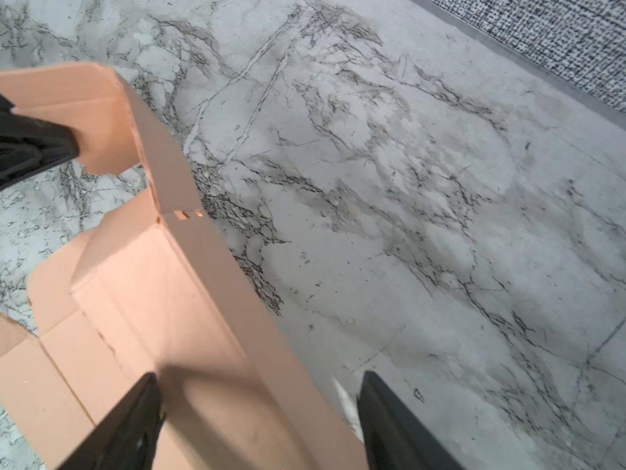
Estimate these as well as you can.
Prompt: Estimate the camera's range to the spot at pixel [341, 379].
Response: About 0.23 metres from the camera.

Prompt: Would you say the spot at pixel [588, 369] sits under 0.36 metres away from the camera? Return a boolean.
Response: true

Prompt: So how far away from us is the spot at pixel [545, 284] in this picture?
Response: Roughly 0.27 metres.

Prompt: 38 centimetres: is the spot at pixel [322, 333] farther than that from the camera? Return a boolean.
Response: false

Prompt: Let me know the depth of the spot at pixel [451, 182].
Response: 0.29 metres or so.

